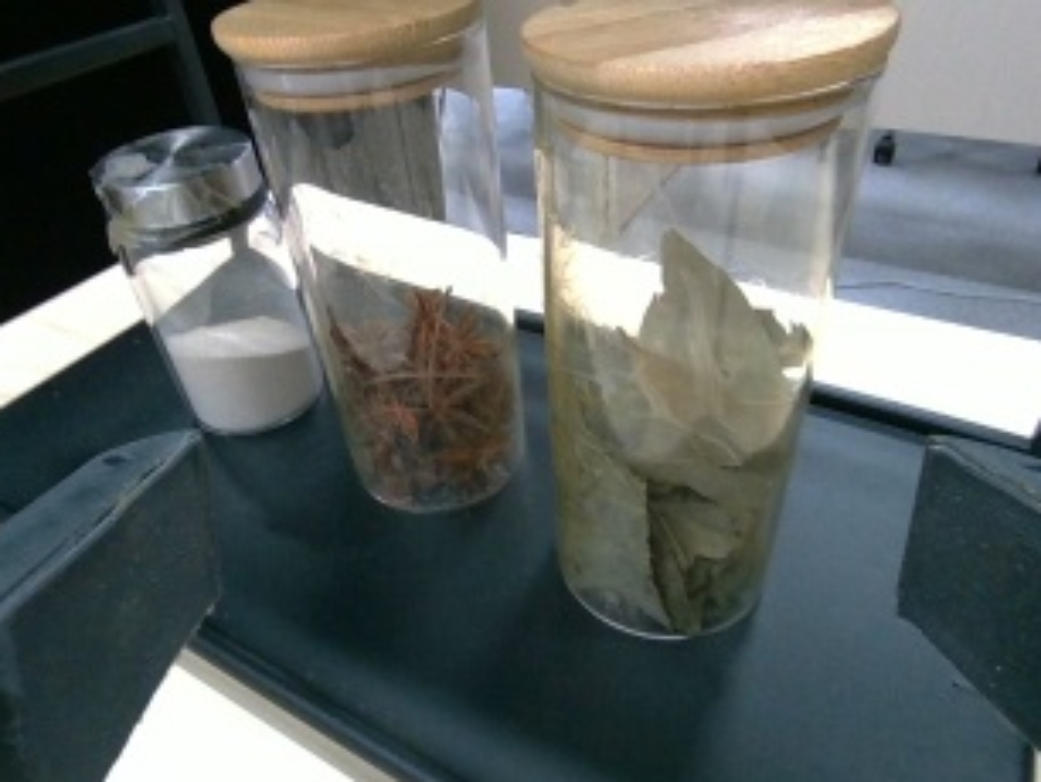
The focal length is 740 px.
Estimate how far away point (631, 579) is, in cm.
20.4
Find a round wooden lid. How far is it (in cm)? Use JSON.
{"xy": [624, 52], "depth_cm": 12.3}
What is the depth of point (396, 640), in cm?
22.3
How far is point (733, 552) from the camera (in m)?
0.19
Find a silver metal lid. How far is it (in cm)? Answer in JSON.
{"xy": [178, 178], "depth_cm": 23.8}
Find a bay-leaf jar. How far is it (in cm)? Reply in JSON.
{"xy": [699, 96], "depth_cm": 11.7}
